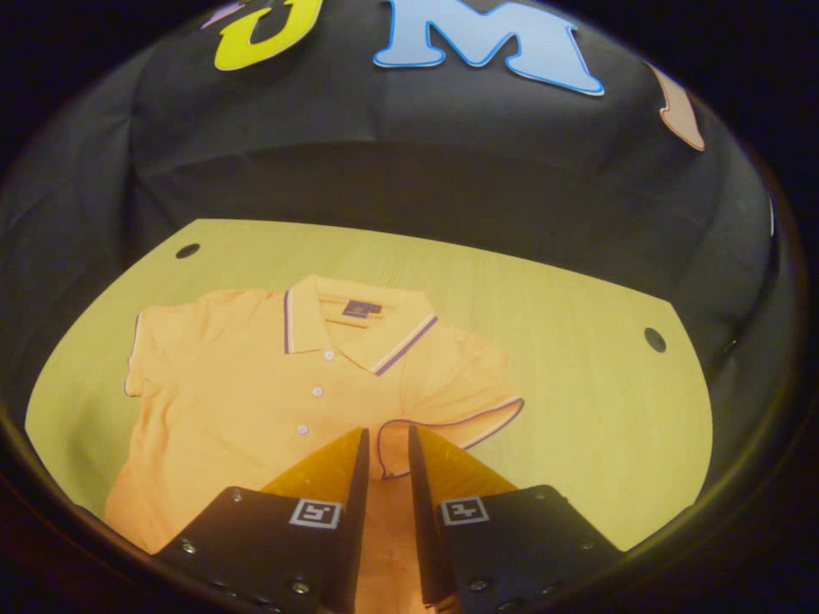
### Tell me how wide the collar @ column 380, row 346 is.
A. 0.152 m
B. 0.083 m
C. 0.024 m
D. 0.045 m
A. 0.152 m

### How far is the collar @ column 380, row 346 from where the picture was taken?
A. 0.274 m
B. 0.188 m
A. 0.274 m

